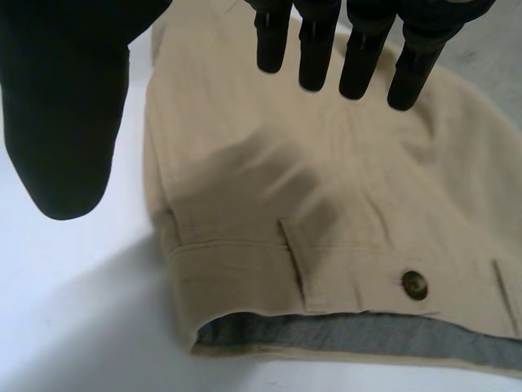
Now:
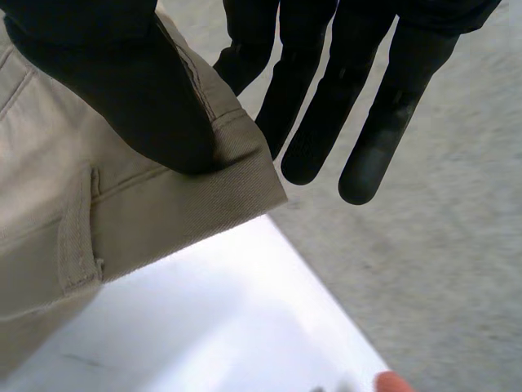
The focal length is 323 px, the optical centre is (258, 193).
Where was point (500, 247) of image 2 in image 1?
out of view
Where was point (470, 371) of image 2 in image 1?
out of view
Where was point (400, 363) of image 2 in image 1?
out of view
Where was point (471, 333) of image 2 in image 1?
out of view
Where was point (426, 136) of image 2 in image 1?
out of view
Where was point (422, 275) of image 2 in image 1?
out of view
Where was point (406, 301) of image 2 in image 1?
out of view
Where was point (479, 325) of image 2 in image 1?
out of view
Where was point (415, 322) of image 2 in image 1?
out of view
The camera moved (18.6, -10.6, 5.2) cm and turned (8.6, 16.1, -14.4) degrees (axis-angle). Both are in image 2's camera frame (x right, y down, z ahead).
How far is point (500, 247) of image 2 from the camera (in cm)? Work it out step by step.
Match in image 1: out of view, so can't triangulate
Depth by eye ~ 54.5 cm
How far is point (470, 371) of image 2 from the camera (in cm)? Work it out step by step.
Match in image 1: out of view, so can't triangulate
Depth by eye ~ 62.0 cm
